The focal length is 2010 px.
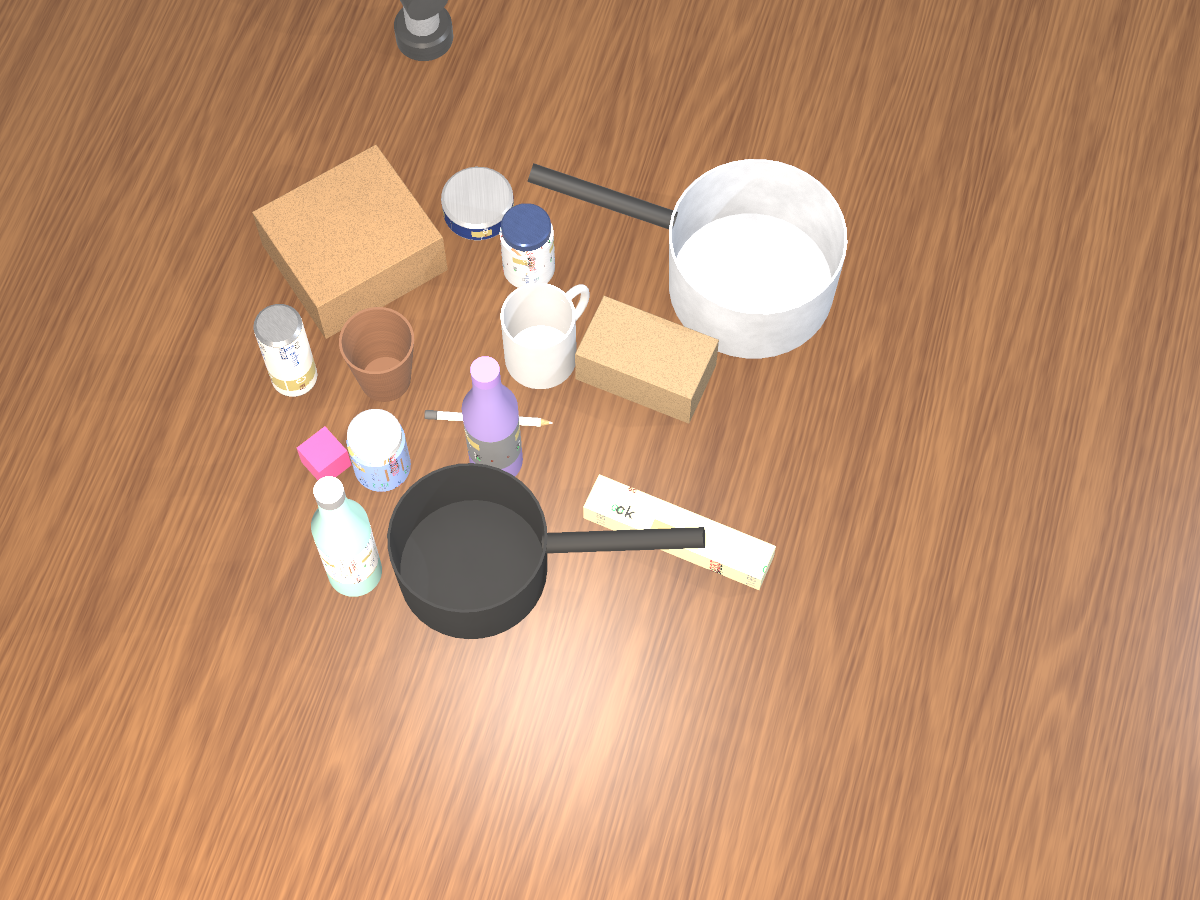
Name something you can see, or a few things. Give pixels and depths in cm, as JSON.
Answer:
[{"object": "can", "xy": [285, 350], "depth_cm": 219.4}]

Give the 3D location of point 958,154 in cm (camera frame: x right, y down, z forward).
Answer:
(43.3, -35.7, 243.2)

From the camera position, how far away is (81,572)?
7.276ft

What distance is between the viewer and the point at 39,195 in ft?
7.916

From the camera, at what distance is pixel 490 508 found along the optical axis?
2.243 m

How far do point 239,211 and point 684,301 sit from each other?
55.2 cm

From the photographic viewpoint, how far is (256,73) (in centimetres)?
248.2

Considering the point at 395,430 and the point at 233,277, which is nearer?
the point at 395,430

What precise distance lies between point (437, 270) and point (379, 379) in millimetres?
194

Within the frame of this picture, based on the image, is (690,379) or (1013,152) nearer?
(690,379)

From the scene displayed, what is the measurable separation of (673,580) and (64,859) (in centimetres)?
70.7

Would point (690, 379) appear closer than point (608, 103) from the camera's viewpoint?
Yes

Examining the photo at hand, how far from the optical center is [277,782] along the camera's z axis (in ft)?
6.961

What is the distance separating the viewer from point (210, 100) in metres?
2.467

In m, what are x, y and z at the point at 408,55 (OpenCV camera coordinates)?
(-0.236, -0.486, 2.482)

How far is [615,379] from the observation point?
89.20 inches

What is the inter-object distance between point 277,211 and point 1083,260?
3.096ft

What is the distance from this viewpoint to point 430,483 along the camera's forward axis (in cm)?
217.7
